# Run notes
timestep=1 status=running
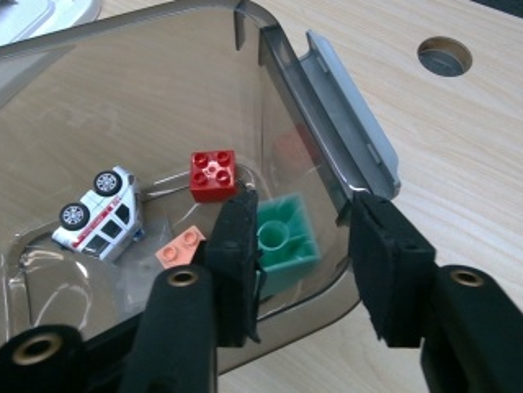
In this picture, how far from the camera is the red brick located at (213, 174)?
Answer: approx. 25.6 centimeters
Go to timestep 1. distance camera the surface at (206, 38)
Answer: approx. 18.9 centimeters
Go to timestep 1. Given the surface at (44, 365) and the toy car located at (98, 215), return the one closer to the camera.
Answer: the surface at (44, 365)
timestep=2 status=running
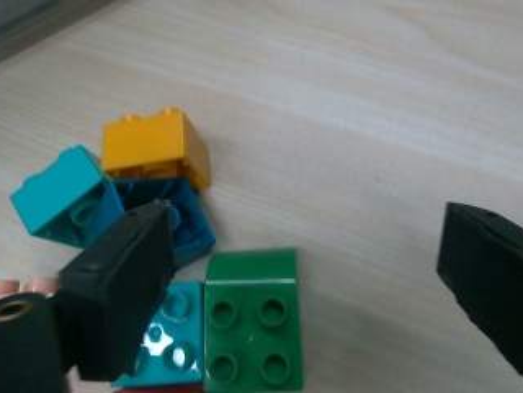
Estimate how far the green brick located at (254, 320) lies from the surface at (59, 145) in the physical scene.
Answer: approx. 12.8 centimeters
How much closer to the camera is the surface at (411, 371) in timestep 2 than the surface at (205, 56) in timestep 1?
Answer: 7.8 centimeters
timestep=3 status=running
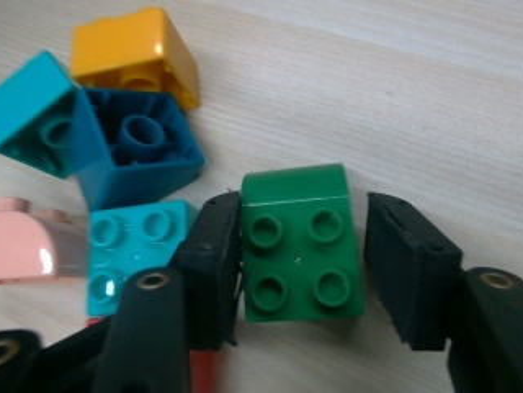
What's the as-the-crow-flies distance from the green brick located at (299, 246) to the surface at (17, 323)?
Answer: approx. 11.0 centimeters
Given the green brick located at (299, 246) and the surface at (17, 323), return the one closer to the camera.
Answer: the green brick located at (299, 246)
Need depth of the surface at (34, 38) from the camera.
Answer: approx. 16.1 centimeters
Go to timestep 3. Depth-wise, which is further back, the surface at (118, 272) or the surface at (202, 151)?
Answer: the surface at (202, 151)
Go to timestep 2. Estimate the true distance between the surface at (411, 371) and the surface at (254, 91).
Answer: approx. 13.1 centimeters
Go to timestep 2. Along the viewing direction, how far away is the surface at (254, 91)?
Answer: approx. 16.6 centimeters
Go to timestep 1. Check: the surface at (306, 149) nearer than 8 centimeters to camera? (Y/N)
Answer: N
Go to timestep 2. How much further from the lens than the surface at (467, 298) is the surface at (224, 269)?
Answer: approx. 4.6 centimeters
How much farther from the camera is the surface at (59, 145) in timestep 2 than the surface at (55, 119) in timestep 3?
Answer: 5.7 centimeters
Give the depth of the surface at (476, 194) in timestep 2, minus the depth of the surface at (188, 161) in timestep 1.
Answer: -14.4 centimeters
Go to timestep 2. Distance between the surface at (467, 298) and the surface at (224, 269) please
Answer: approx. 7.6 centimeters
